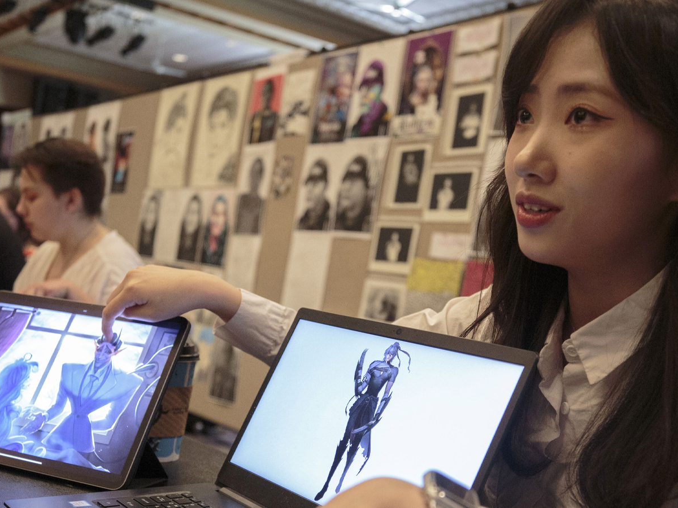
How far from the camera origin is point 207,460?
1.00m

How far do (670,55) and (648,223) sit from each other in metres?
0.16

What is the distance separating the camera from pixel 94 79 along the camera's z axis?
345 inches

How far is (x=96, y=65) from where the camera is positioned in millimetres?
8725

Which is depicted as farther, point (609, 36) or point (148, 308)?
point (148, 308)

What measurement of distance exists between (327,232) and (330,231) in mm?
18

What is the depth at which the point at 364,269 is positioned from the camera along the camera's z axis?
102 inches

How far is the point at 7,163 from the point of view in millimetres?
5272

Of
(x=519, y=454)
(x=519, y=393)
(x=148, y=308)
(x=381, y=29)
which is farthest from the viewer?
(x=381, y=29)

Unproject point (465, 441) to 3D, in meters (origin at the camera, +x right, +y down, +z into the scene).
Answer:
(0.11, 0.16, 0.64)

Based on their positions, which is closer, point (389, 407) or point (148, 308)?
point (389, 407)

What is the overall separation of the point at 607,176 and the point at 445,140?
5.66 feet

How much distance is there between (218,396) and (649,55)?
8.63ft

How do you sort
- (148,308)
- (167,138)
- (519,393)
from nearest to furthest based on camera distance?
(519,393) < (148,308) < (167,138)

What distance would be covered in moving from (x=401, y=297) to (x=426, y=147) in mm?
487

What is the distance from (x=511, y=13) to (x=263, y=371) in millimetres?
1543

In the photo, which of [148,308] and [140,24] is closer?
[148,308]

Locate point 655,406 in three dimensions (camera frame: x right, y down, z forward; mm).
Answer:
(265, 128, 648)

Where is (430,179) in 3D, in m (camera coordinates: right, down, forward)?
(0.29, -0.24, 2.41)

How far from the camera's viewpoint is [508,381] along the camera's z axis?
0.64 meters

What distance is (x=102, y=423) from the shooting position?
0.84m

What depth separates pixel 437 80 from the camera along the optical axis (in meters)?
2.45

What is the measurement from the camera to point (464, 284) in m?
2.26
